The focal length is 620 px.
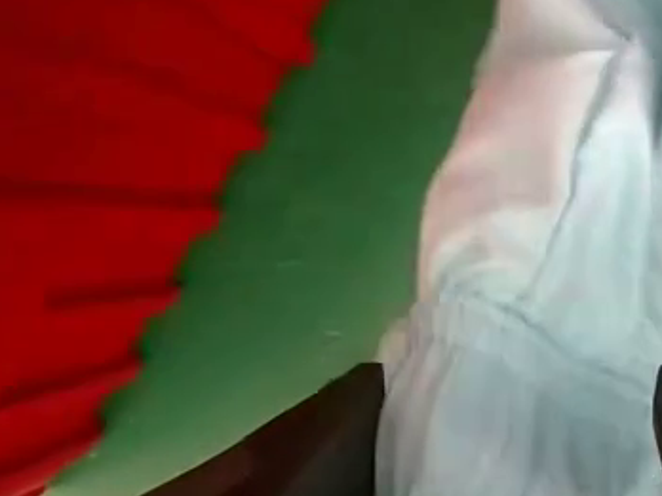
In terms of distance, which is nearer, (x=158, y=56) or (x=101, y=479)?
(x=158, y=56)

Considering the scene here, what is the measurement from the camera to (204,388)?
0.225 m

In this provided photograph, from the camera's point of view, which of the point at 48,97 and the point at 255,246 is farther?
the point at 255,246

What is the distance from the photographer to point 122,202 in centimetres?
18.1

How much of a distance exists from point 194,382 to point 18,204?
0.314 feet

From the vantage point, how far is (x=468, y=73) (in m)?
0.187

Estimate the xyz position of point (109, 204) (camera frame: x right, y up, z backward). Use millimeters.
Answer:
(-57, 11, -177)

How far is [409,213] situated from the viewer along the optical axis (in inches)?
7.62

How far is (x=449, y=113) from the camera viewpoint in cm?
18.9

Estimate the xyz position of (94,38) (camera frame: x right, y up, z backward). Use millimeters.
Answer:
(-49, 44, -144)

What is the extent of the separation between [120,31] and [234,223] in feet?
0.275

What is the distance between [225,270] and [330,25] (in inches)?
3.51

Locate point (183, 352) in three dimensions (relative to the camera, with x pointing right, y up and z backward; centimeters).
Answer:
(-5.1, -3.7, -22.9)

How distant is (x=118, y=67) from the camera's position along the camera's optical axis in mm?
154

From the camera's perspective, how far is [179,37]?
16.4cm

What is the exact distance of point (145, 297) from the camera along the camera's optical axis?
21.8 cm

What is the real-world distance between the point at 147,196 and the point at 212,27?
5.0 centimetres

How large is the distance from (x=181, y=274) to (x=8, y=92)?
0.337ft

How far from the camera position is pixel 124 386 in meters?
0.239

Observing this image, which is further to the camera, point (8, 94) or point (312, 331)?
point (312, 331)

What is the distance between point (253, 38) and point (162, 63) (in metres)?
0.034
